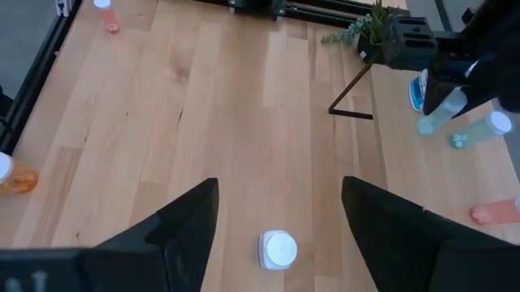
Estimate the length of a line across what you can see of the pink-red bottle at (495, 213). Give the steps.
Actual size ≈ 2.4 cm
Edges: (493, 202), (498, 224)
Size in pixels = sqrt((498 - 493)^2 + (224 - 202)^2) = 23 px
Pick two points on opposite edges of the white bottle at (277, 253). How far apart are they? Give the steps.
Actual size ≈ 4.7 cm
Edges: (277, 229), (277, 269)
Size in pixels = 269 - 229 = 40 px
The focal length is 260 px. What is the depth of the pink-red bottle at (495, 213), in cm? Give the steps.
Distance = focal length * actual size / size in pixels = 260 * 2.4 / 23 = 27.1 cm
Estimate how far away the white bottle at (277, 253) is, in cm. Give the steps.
Distance = focal length * actual size / size in pixels = 260 * 4.7 / 40 = 30.6 cm
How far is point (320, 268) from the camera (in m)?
0.404
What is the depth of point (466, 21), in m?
0.226
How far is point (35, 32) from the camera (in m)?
0.487
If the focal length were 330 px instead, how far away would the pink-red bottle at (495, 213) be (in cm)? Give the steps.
Distance = focal length * actual size / size in pixels = 330 * 2.4 / 23 = 34.4 cm
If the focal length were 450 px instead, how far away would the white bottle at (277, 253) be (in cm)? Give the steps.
Distance = focal length * actual size / size in pixels = 450 * 4.7 / 40 = 52.9 cm
